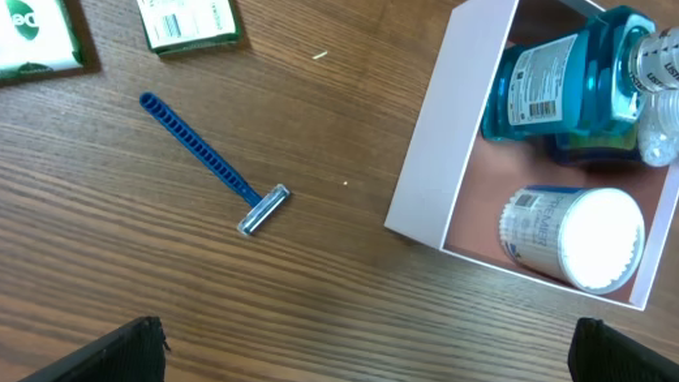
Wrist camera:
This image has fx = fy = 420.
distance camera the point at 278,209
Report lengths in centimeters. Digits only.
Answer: 31.8
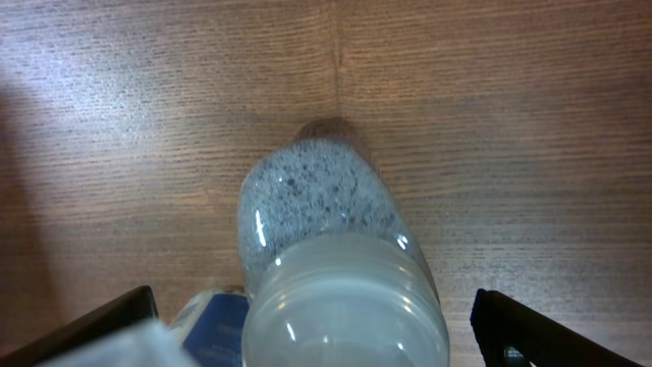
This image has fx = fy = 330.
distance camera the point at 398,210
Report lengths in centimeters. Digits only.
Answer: 18.6
